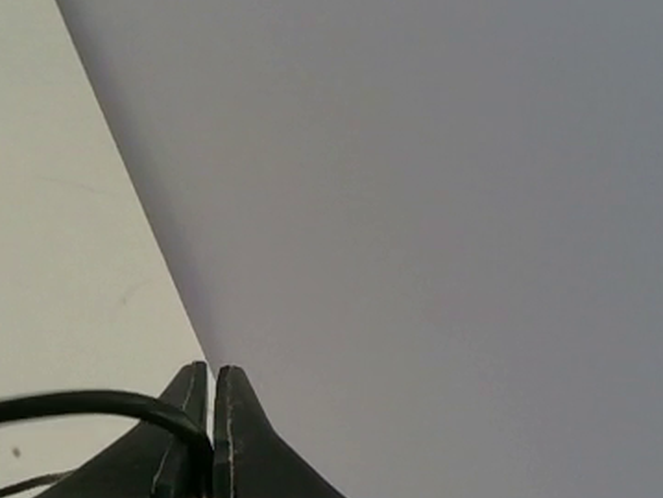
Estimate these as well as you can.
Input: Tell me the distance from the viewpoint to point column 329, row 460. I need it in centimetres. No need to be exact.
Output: 64cm
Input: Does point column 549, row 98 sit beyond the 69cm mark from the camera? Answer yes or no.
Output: no
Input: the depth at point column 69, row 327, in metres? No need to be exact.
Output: 0.53m
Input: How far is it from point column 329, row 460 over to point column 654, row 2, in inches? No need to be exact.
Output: 17in
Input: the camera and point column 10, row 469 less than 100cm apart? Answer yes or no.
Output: yes
